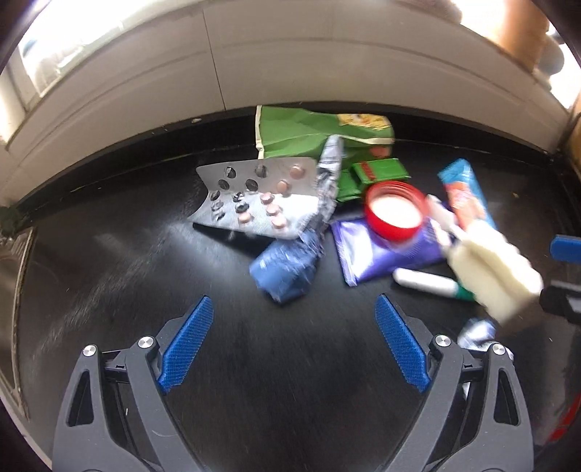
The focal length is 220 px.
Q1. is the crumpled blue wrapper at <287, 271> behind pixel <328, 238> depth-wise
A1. no

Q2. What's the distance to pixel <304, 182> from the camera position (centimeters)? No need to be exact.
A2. 16 centimeters

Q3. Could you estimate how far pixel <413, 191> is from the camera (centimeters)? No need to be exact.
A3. 16 centimeters

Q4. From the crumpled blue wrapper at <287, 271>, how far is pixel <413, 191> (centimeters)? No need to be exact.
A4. 12 centimeters

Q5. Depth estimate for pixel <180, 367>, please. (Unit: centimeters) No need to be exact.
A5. 7 centimeters

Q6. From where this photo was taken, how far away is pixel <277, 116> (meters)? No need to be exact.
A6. 0.18 meters

